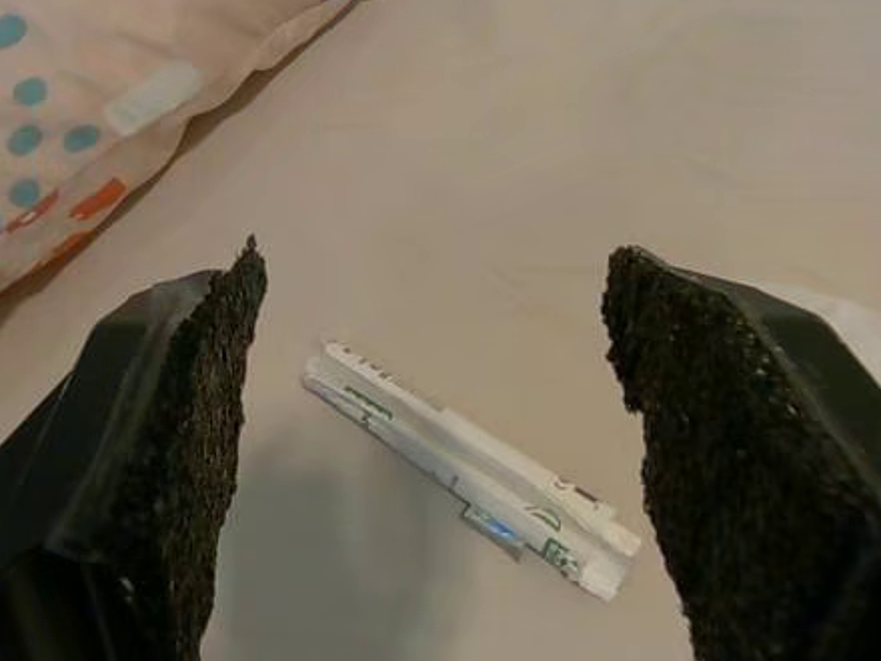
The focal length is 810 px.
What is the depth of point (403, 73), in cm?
43.0
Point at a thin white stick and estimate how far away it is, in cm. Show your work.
Pixel: (473, 471)
Endpoints: (303, 373), (627, 569)
Size in the image = √((627 - 303)² + (569 - 373)²) = 379 px
Real size ≈ 14.5 cm
Depth = focal length · real size / size in the image = 810 · 14.5 / 379 = 31.0 cm
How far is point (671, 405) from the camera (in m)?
0.091
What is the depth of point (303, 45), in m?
0.459
